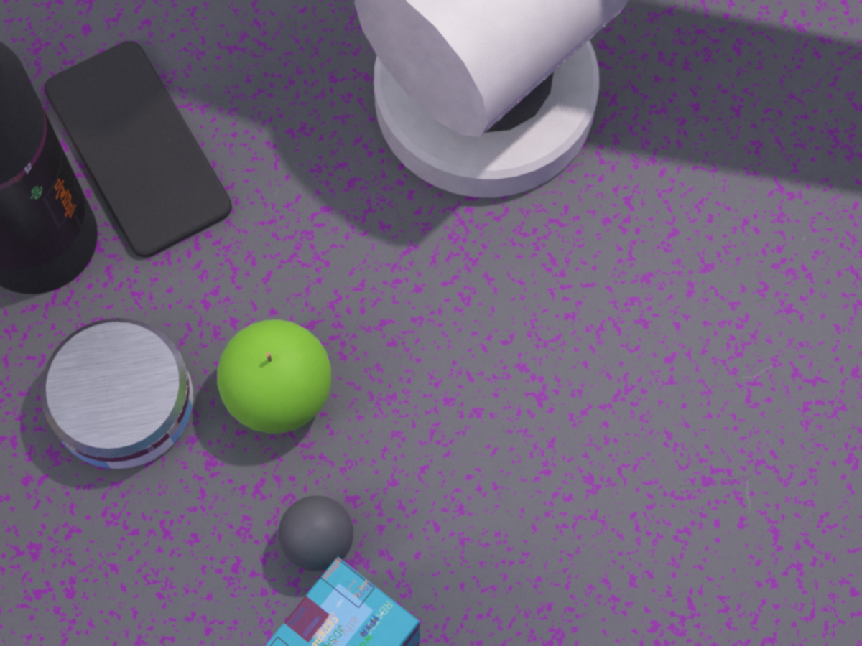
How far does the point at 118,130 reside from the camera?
3.284 feet

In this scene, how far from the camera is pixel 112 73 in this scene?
101.5 cm

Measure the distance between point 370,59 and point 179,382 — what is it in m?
0.26

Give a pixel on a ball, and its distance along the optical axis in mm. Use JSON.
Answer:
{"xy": [315, 532], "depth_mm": 879}

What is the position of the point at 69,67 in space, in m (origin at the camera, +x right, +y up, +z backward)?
(-0.235, 0.166, -1.025)

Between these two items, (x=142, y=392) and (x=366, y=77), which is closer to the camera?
(x=142, y=392)

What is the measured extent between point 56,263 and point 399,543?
0.26 metres

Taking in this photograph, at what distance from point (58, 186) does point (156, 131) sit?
12.8cm

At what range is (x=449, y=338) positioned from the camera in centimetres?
96.4

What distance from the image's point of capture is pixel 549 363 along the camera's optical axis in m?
0.96

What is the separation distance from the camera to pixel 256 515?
926 millimetres

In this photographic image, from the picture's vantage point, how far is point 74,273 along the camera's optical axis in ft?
3.18

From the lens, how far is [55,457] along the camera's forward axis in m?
0.94

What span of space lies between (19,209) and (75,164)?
0.469 feet

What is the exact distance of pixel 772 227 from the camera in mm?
991

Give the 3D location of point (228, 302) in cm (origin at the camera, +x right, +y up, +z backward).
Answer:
(-12.5, 1.3, -97.1)

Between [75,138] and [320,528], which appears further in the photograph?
[75,138]
